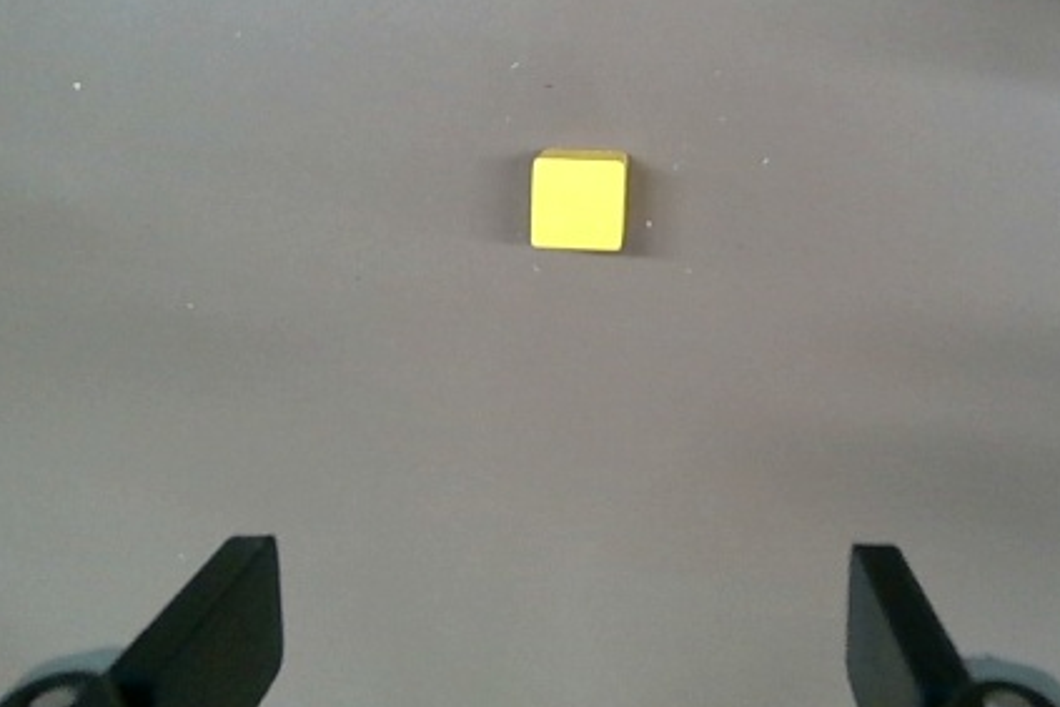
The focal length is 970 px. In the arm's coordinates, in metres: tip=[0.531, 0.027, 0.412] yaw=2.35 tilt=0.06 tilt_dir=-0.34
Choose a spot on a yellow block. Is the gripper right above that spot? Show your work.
Yellow block: pixel (577, 186)
Where the gripper would land: (652, 215)
Error right in the image ≈ -0.039 m
Error up in the image ≈ 0.023 m
Image right, in the arm's axes = (cos(yaw), sin(yaw)) = (cos(2.35), sin(2.35)) = (-0.703, 0.711)
Image up, in the arm's axes = (-sin(yaw), cos(yaw)) = (-0.711, -0.703)
Move = error right × image right + error up × image up = -0.039 × (-0.703, 0.711) + 0.023 × (-0.711, -0.703) = (0.011, -0.044) m
Goal = tip + move = (0.531, 0.027) + (0.011, -0.044) = (0.542, -0.017) m
Distance to move = √(0.011² + (-0.044)²) = 0.045 m
Lined up (within 0.02 m)? 0.045 ≥ 0.02, so no
